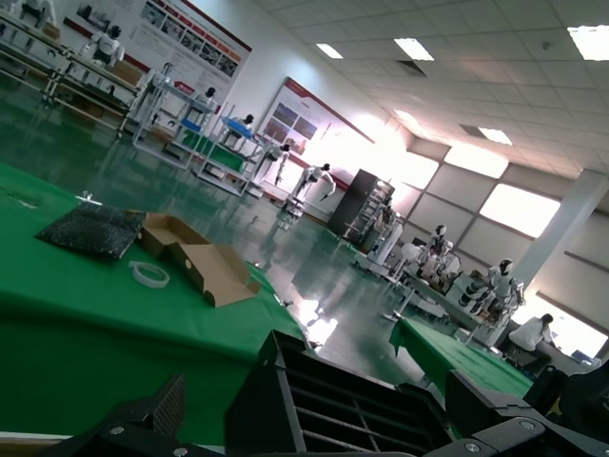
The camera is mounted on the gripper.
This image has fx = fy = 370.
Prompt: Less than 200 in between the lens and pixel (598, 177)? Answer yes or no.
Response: No.

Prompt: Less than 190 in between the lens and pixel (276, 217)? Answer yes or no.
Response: No.

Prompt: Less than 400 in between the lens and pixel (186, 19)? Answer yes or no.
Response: Yes.

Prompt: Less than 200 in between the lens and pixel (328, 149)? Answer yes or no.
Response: No.

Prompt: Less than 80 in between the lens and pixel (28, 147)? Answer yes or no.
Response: No.

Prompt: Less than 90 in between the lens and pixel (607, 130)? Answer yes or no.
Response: No.

